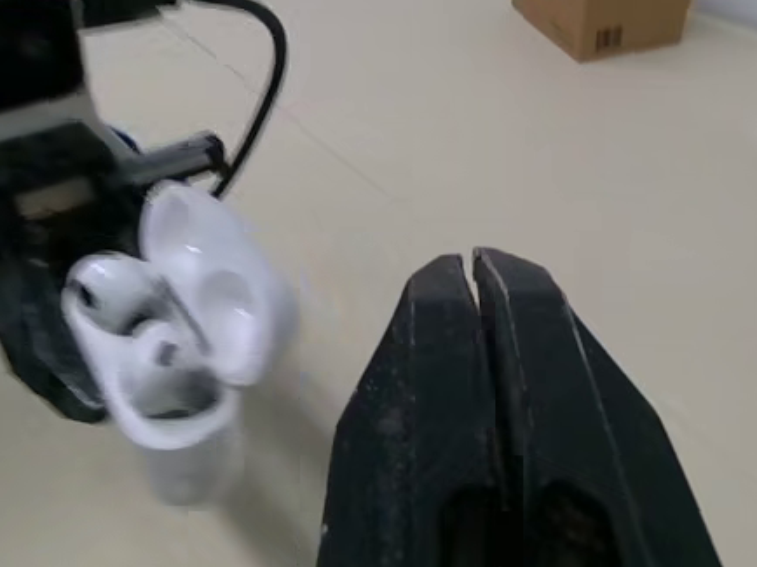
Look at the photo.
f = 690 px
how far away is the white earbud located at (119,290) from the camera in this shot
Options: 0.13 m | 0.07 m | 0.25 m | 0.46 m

0.13 m

